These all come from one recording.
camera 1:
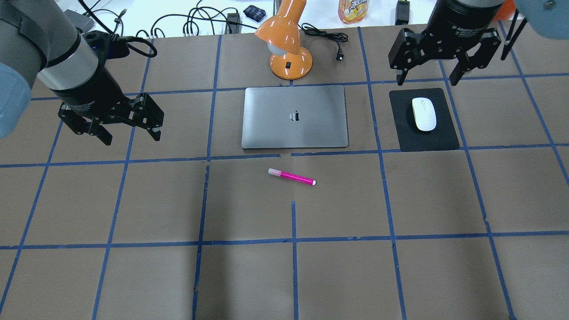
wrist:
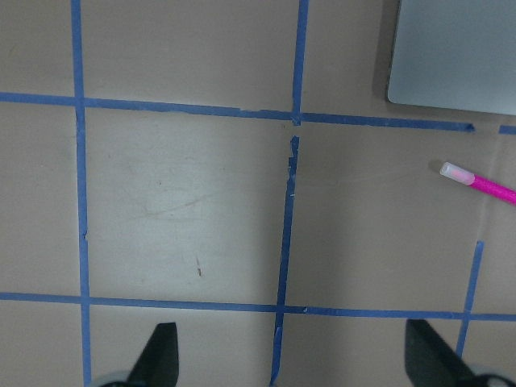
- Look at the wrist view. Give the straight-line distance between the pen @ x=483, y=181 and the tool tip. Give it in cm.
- 38.1 centimeters
